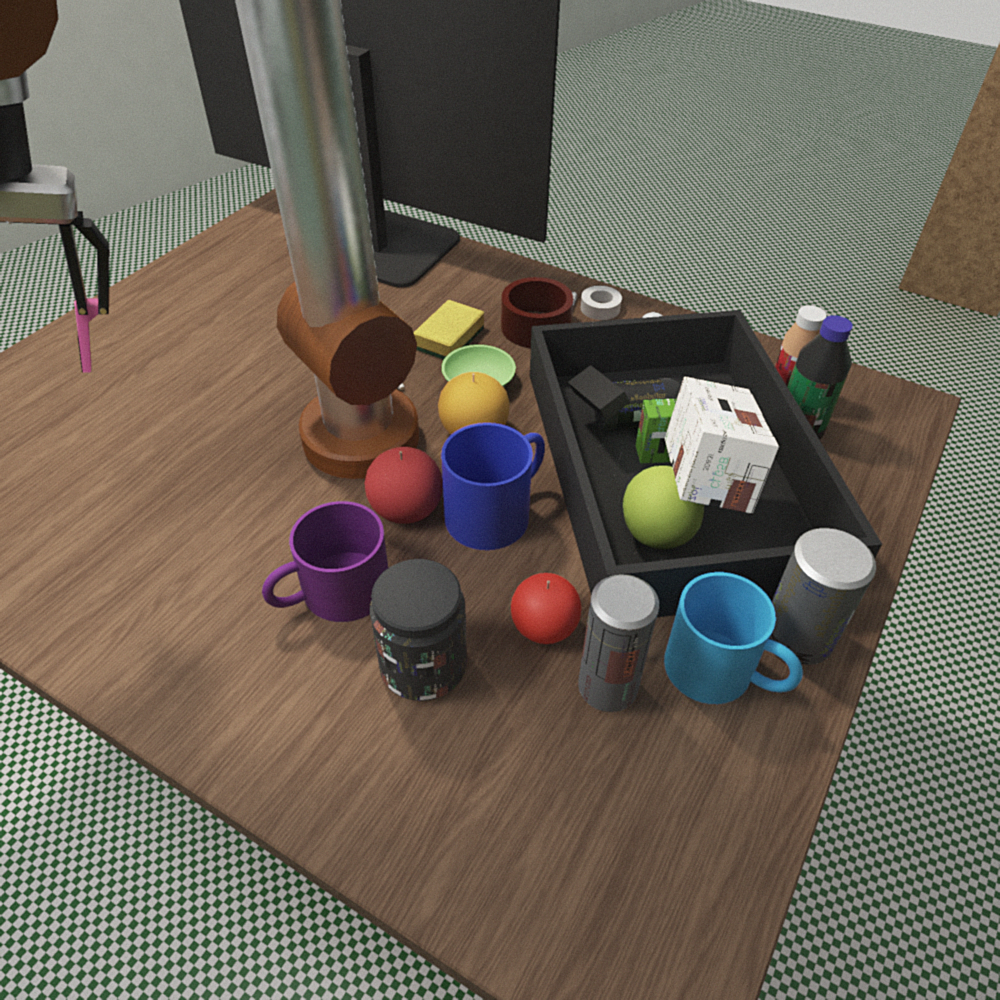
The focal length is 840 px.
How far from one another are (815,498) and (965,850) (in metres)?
0.97

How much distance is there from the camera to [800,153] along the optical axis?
10.907 ft

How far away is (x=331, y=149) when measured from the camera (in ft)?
2.26

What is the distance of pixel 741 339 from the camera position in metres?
1.01

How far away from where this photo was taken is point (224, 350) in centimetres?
108.7

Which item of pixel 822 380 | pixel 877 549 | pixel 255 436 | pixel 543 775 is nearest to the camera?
pixel 543 775

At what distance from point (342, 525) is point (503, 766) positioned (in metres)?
0.28

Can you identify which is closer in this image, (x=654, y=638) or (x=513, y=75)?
(x=654, y=638)

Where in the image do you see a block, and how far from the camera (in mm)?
(599, 392), 922 mm

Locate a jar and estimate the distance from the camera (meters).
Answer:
(419, 629), 0.665 meters

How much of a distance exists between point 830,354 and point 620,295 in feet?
1.11

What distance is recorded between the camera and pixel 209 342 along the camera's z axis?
109.8 centimetres

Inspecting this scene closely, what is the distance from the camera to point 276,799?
0.68 metres

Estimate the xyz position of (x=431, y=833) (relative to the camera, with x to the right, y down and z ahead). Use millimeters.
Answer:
(-54, 263, 664)

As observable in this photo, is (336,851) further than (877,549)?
No

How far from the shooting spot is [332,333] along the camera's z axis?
80.4cm

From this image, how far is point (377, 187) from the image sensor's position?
1.17m

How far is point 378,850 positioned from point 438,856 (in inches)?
1.85

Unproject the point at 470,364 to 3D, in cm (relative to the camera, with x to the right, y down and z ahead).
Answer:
(-3.7, -17.1, 106.2)
